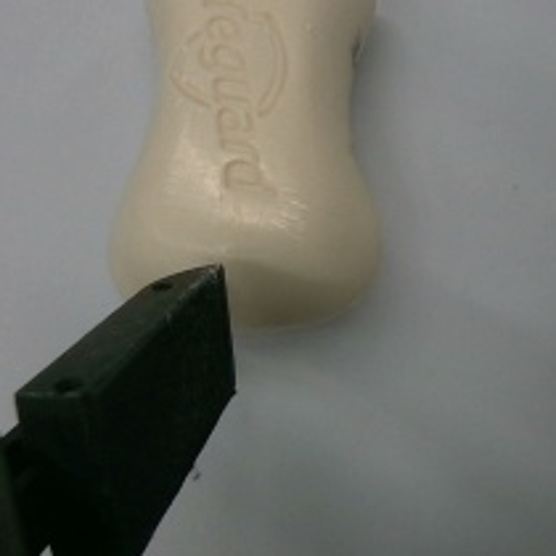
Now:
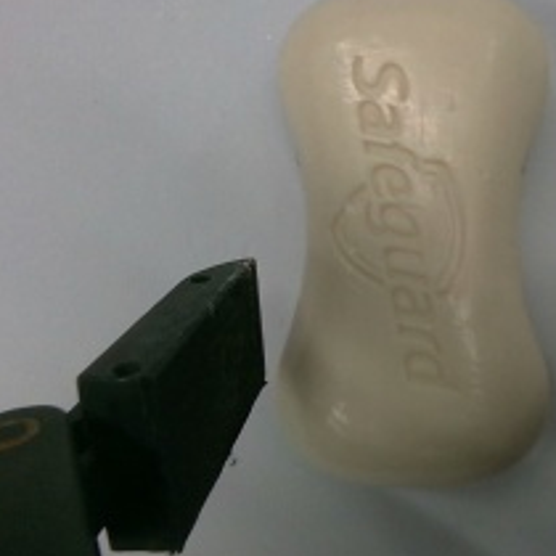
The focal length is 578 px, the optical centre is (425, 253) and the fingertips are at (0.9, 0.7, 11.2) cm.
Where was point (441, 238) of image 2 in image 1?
[264, 71]
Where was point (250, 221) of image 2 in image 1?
[117, 132]
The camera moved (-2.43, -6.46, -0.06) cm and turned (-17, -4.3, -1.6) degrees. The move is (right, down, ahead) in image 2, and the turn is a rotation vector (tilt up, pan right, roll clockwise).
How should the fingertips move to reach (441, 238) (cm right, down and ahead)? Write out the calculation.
Match in image 1: (264, 71)
Lens distortion: small
With the camera's turn undone = (264, 71) rotated by (17, 4.3, 1.6) degrees = (297, -143)
Parallax in y = -143 - 238 = -381 px
Pixels from centre = -143 - 253 = -396 px
Depth = (focal length * move down - pixels from centre * move ahead) / parallax = (578 * (-6.46) - (-396) * (-0.06)) / (-381) = (-3733.88 - 23.76) / (-381) = -3757.64 / (-381) = 9.9 cm
Right of the camera = (x - centre x) * depth / focal length = (441 - 425) * 9.9 / 578 = 0.3 cm
Down from the camera = (y - centre y) * depth / focal length = (238 - 253) * 9.9 / 578 = -0.3 cm
From the fingertips = (right, down, depth) - fingertips = (0.3, -0.3, 9.9) - (0.9, 0.7, 11.2) = (-0.6, -1.0, -1.3) cm
Would the fingertips close on that exact spot? maybe
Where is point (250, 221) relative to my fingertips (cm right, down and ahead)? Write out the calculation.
Match in image 1: (117, 132)
Lens distortion: small
With the camera's turn undone = (117, 132) rotated by (17, 4.3, 1.6) degrees = (145, -65)
Parallax in y = -65 - 221 = -286 px
Pixels from centre = -65 - 253 = -318 px
Depth = (focal length * move down - pixels from centre * move ahead) / parallax = (578 * (-6.46) - (-318) * (-0.06)) / (-286) = (-3733.88 - 19.08) / (-286) = -3752.96 / (-286) = 13.1 cm
Right of the camera = (x - centre x) * depth / focal length = (250 - 425) * 13.1 / 578 = -4.0 cm
Down from the camera = (y - centre y) * depth / focal length = (221 - 253) * 13.1 / 578 = -0.7 cm
From the fingertips = (right, down, depth) - fingertips = (-4.0, -0.7, 13.1) - (0.9, 0.7, 11.2) = (-4.9, -1.4, 1.9) cm
Would the fingertips close on that exact spot? no
